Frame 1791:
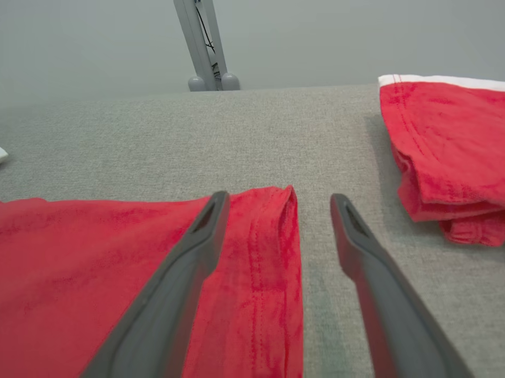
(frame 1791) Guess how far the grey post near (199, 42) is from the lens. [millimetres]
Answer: 548 millimeters
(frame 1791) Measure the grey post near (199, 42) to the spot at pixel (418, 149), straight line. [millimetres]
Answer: 537 millimeters
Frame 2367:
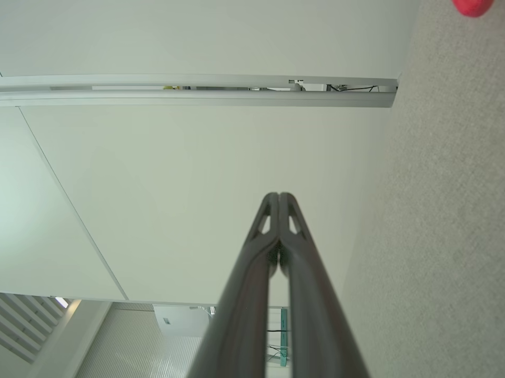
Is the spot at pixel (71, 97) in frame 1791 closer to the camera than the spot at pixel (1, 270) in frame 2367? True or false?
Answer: true
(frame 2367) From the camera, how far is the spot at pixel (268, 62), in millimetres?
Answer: 603 millimeters
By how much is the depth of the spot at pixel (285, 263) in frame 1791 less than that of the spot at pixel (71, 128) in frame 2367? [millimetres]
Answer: 637 millimeters
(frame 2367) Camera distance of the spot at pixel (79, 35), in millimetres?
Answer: 621 millimeters
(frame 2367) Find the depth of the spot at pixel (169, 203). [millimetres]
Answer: 911 millimeters
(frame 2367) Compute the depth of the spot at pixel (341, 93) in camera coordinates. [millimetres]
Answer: 623 millimeters
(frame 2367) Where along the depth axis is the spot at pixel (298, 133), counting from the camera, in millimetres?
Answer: 697 millimeters
